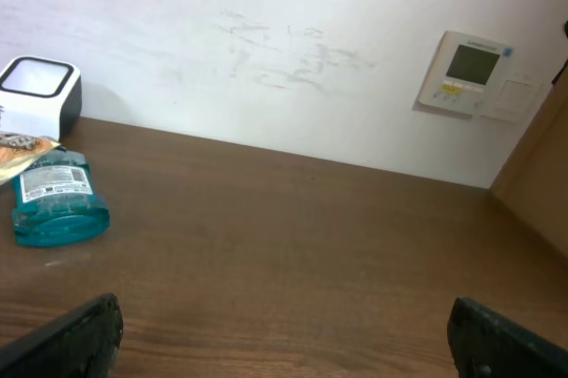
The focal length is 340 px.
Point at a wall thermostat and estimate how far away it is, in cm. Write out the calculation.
Position in the image: (468, 80)
Edge pixels: (472, 114), (490, 41)
Size in the image = √((490 − 472)² + (114 − 41)²) = 75 px
Physical size ≈ 12.7 cm
Depth = focal length × physical size ÷ size in the image = 340 × 12.7 ÷ 75 = 57.6 cm
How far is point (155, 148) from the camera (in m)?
0.537
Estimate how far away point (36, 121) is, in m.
0.439
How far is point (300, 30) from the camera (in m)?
0.547
